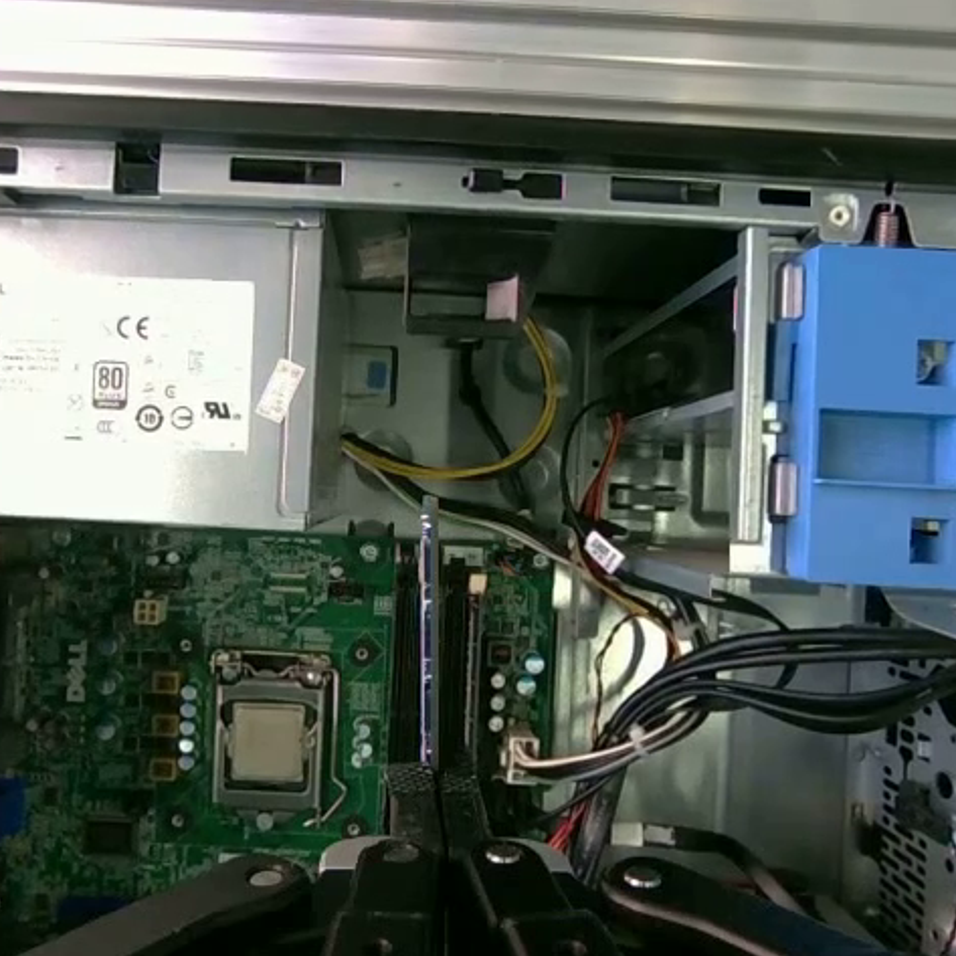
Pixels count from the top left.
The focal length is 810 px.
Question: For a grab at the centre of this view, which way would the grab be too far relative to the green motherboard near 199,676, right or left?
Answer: right

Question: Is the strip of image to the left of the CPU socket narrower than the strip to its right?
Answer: yes

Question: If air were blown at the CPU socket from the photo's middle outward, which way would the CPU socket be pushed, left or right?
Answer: left

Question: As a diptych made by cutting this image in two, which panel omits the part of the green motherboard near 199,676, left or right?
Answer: right

